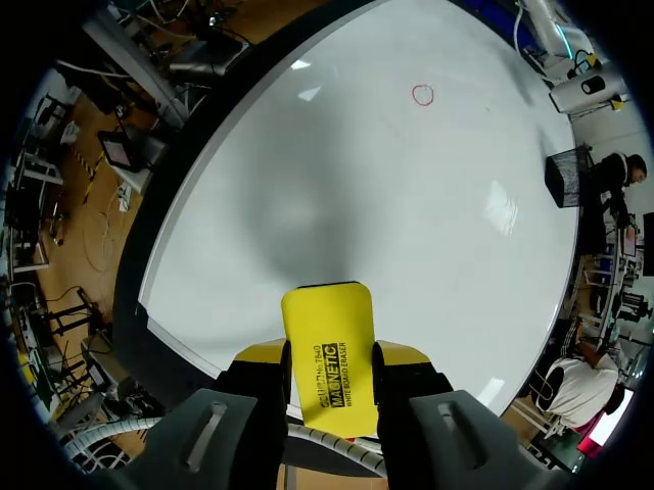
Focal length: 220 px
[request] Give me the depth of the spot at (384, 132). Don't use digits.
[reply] Eighteen centimetres
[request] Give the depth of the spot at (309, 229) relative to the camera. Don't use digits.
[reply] Eighteen centimetres
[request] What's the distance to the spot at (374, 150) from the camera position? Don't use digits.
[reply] Eighteen centimetres
